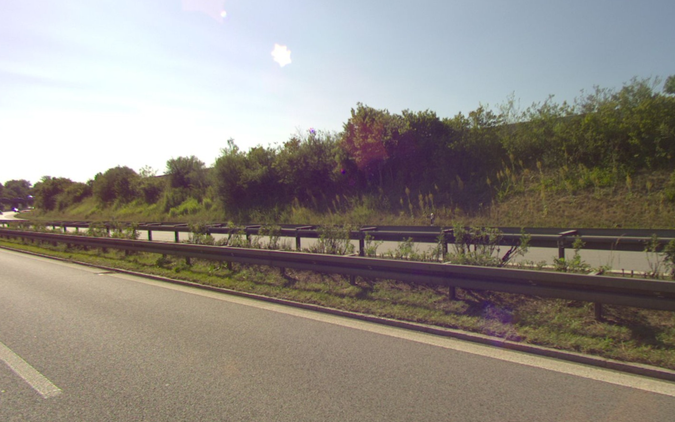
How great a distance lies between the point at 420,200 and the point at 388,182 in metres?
3.95

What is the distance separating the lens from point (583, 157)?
24.3 m

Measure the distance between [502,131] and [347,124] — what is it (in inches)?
487

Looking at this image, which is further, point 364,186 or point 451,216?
point 364,186

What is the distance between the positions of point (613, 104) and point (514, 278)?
71.2 feet

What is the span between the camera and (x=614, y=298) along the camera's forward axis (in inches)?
190

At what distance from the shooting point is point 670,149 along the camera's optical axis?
2175cm

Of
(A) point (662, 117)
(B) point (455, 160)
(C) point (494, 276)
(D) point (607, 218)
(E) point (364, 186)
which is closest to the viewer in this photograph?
(C) point (494, 276)

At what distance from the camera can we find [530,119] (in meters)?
26.8

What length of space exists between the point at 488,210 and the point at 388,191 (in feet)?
29.0

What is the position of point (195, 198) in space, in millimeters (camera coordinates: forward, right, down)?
(53112, -15488, -1368)

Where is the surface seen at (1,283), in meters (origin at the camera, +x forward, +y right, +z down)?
(11.65, -7.81, 1.65)

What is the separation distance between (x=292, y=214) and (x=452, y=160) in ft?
45.3

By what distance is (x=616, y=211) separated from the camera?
2021 centimetres

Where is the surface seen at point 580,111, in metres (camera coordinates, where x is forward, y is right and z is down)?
(25.45, 13.59, -5.39)

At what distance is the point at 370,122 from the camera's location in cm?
3405

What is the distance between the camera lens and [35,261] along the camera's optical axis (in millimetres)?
17963

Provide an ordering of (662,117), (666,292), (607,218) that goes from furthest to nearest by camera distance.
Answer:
(662,117), (607,218), (666,292)

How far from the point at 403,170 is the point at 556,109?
10.2 m

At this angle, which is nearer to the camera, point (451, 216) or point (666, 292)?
point (666, 292)

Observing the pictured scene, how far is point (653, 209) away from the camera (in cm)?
1915

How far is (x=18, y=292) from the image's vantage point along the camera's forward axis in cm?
1029

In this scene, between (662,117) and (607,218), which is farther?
(662,117)
